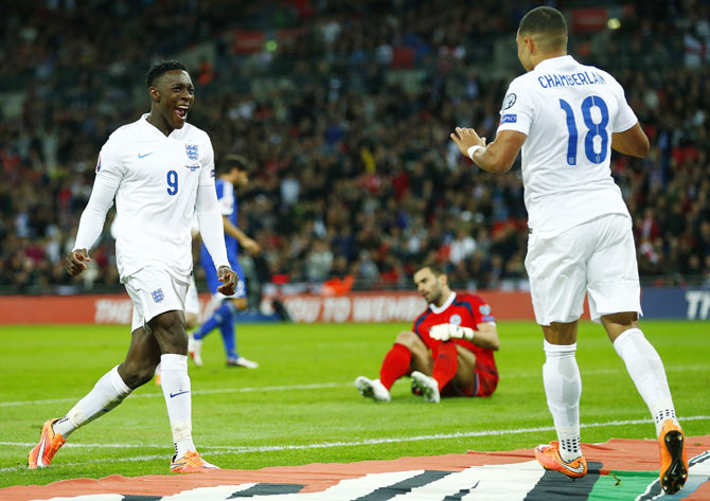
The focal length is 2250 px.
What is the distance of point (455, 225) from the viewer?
56656 millimetres

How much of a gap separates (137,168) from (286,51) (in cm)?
6250

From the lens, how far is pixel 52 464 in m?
13.8

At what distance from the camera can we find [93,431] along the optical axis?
17.3 metres

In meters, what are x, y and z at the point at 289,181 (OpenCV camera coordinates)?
(-1.83, -1.93, 62.97)

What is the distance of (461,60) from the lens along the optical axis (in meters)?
67.4

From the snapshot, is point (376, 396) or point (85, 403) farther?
point (376, 396)

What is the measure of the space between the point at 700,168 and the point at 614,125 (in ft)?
137

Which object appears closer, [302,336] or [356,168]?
[302,336]

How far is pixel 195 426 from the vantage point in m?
17.6

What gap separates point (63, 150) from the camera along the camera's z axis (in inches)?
2881

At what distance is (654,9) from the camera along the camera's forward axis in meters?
63.7

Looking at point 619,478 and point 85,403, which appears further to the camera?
point 85,403

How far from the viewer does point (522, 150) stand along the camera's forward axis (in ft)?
39.1

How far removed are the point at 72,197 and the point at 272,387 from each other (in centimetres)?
4298

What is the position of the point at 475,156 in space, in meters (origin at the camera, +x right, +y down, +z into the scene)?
(0.62, -0.49, 11.63)

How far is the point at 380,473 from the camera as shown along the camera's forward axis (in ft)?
38.7

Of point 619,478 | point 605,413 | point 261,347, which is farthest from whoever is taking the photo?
point 261,347

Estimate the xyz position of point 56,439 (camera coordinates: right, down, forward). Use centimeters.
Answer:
(-180, 114, 1353)

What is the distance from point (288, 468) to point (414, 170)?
48291mm

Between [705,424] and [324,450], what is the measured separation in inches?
137

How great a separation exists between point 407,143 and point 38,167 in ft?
46.5

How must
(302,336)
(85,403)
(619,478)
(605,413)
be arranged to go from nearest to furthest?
1. (619,478)
2. (85,403)
3. (605,413)
4. (302,336)
